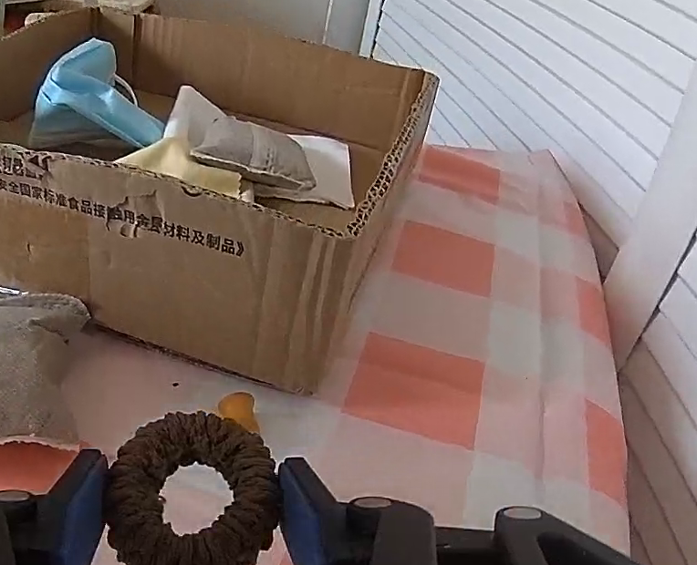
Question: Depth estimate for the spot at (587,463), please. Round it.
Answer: 27 cm.

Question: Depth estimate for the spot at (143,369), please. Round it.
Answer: 27 cm.

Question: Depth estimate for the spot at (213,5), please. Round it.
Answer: 102 cm.

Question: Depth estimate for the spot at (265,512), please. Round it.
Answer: 12 cm.

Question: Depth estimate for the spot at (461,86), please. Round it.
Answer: 75 cm.

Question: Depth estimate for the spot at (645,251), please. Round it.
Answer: 39 cm.

